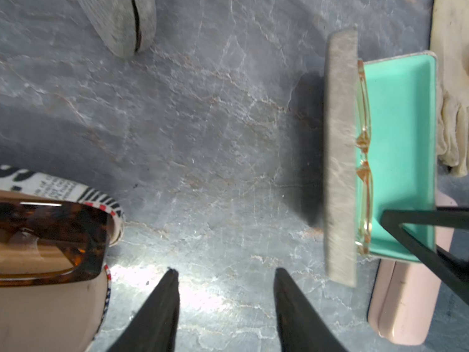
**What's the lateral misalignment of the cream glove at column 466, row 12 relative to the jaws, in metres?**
0.323 metres to the right, roughly.

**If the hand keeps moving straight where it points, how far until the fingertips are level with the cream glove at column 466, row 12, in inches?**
10.5 inches forward.

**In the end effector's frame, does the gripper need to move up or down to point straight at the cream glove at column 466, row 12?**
It's up in the gripper's frame.

